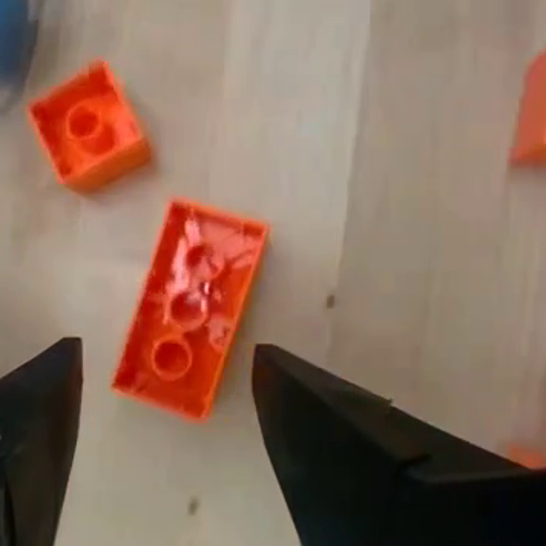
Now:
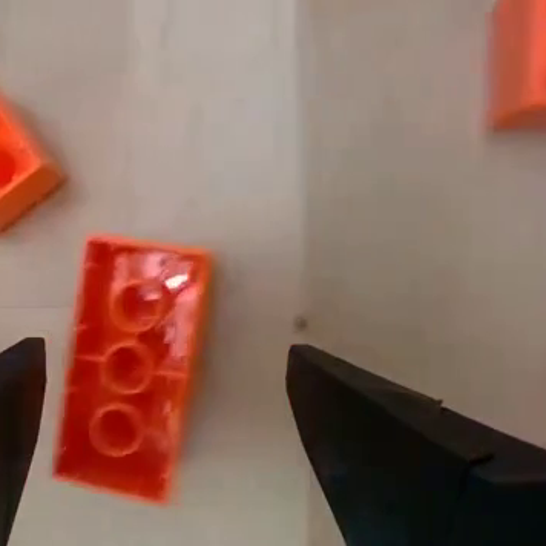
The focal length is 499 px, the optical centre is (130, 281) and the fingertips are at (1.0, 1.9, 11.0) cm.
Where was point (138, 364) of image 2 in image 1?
[196, 309]
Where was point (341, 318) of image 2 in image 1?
[361, 303]
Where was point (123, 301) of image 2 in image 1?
[191, 256]
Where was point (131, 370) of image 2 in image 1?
[189, 312]
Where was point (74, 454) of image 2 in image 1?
[133, 372]
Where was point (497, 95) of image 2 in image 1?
[522, 134]
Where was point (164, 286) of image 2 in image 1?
[227, 249]
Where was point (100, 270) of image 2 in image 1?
[178, 227]
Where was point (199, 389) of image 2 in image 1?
[241, 337]
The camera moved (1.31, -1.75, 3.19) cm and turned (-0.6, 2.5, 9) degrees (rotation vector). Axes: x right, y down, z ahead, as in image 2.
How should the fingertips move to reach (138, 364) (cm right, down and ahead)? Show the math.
Match in image 1: (196, 309)
Lens distortion: small
With the camera's turn undone = (196, 309) rotated by (0.6, -2.5, -9) degrees = (177, 295)
Parallax in y = 295 - 364 = -69 px
Pixels from centre = 295 - 281 = 14 px
Depth = (focal length · move down - pixels from centre · move ahead) / parallax = (499 · (-1.75) - 14 · 3.19) / (-69) = (-873.25 - 44.66) / (-69) = -917.91 / (-69) = 13.3 cm
Right of the camera = (x - centre x) · depth / focal length = (138 - 130) · 13.3 / 499 = 0.2 cm
Down from the camera = (y - centre y) · depth / focal length = (364 - 281) · 13.3 / 499 = 2.2 cm
Offset = (right, down, depth) - fingertips = (0.2, 2.2, 13.3) - (1.0, 1.9, 11.0) = (-0.8, 0.3, 2.3) cm
Between the fingers? no
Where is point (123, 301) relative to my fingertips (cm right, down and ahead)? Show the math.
Match in image 1: (191, 256)
Lens distortion: small
With the camera's turn undone = (191, 256) rotated by (0.6, -2.5, -9) degrees = (164, 243)
Parallax in y = 243 - 301 = -58 px
Pixels from centre = 243 - 281 = -38 px
Depth = (focal length · move down - pixels from centre · move ahead) / parallax = (499 · (-1.75) - (-38) · 3.19) / (-58) = (-873.25 - (-121.22)) / (-58) = -752.03 / (-58) = 13.0 cm
Right of the camera = (x - centre x) · depth / focal length = (123 - 130) · 13.0 / 499 = -0.2 cm
Down from the camera = (y - centre y) · depth / focal length = (301 - 281) · 13.0 / 499 = 0.5 cm
Offset = (right, down, depth) - fingertips = (-0.2, 0.5, 13.0) - (1.0, 1.9, 11.0) = (-1.2, -1.4, 2.0) cm
Between the fingers? no
